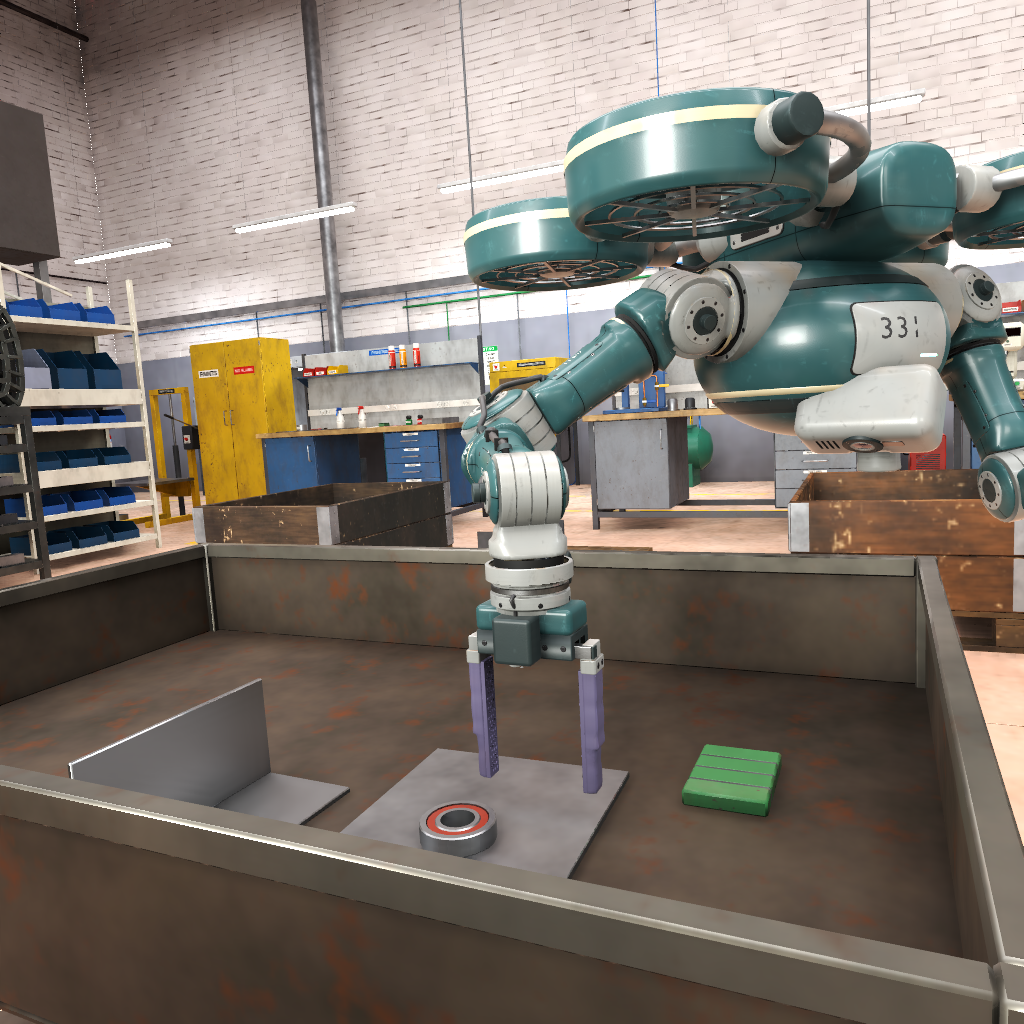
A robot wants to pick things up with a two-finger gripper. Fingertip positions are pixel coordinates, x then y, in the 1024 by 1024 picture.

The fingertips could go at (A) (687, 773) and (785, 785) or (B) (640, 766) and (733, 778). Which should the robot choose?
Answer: A

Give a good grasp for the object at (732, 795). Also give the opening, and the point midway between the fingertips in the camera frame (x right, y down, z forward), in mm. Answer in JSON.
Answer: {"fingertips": [[683, 775], [787, 789]], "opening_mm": 90, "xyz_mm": [197, 240, 713]}

